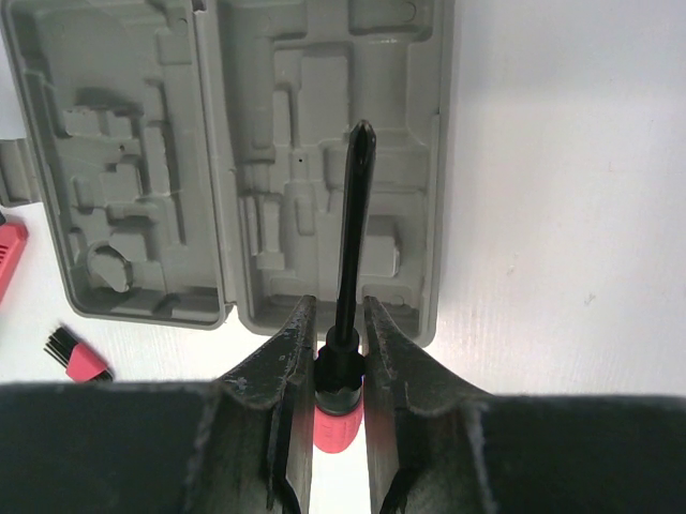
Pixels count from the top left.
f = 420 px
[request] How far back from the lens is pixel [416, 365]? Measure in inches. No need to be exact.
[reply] Maybe 3 in.
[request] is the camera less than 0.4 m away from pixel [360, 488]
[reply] Yep.
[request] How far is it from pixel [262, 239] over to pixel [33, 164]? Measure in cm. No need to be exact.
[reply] Close to 15 cm.
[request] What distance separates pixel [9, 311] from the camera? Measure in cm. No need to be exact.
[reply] 34 cm or so.
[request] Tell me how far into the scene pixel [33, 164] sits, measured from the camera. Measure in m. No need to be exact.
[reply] Close to 0.26 m.
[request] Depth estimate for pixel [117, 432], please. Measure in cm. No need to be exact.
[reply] I'd say 3 cm.
